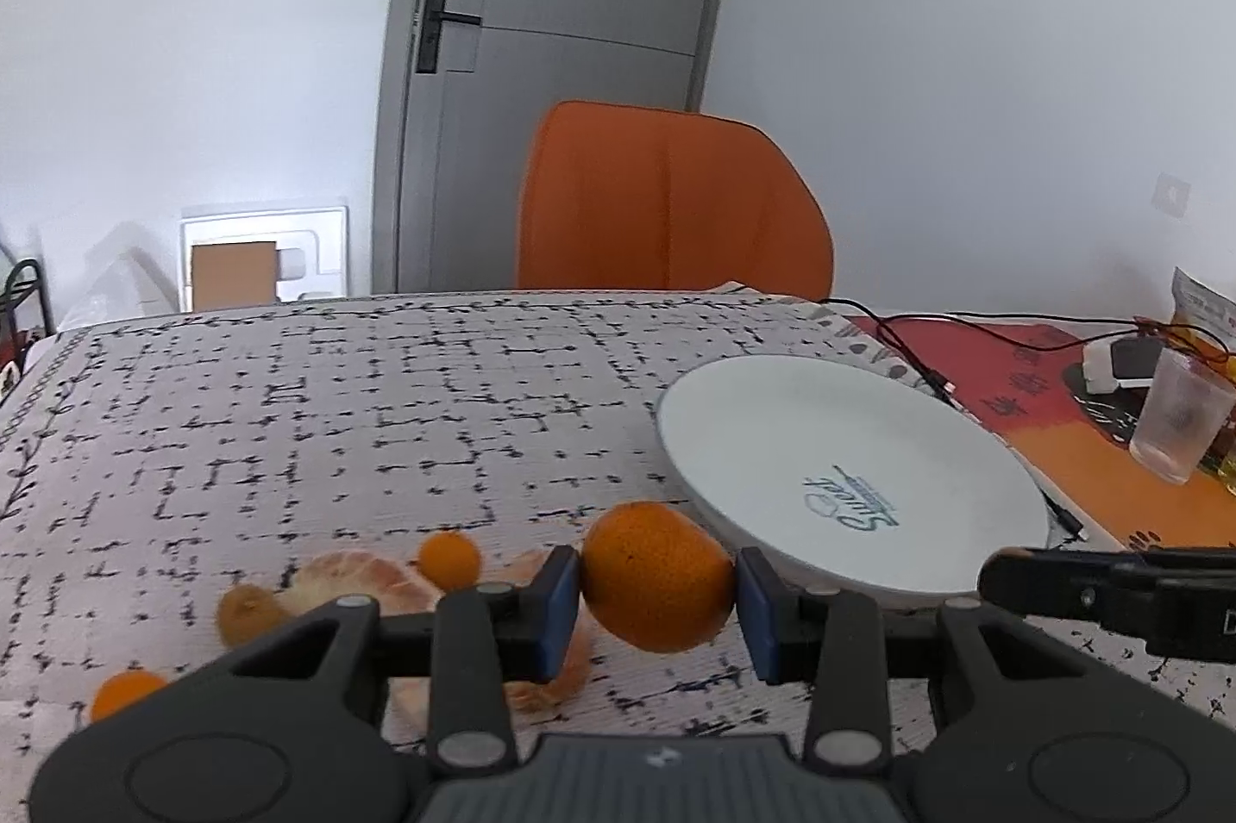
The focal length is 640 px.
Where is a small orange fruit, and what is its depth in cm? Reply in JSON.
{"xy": [655, 578], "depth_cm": 13.1}
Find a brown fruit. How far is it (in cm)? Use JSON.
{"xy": [247, 614], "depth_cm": 17.6}
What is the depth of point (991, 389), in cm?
54.4
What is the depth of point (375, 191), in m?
1.474
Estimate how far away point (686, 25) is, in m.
1.591
